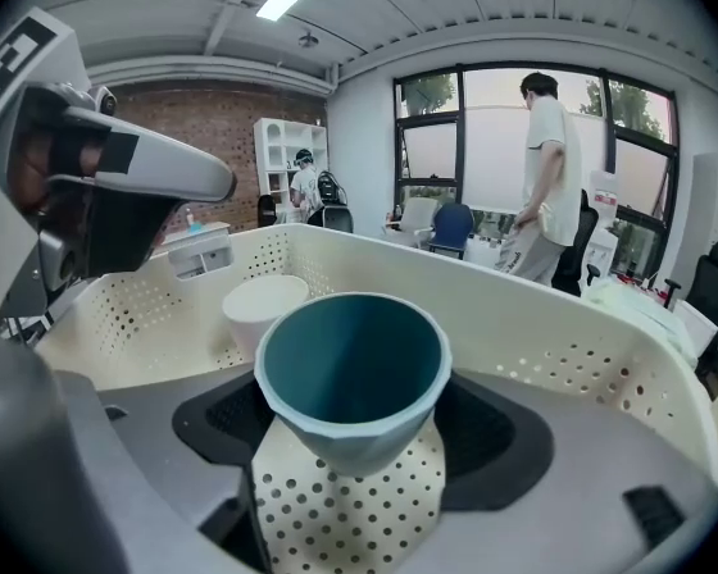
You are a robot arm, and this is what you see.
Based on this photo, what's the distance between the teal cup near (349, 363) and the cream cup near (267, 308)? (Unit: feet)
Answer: 0.3
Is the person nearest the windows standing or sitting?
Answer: The person is standing.
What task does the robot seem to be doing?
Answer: Handling cups in a basket
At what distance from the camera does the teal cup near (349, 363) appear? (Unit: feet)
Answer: 0.3
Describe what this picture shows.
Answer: A gripper's wide-angle view of a cream perforated basket with cups in it, in a room with large windows, chairs, a white shelf and two people.
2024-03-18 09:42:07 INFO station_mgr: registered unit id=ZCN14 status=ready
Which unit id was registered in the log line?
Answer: ZCN14
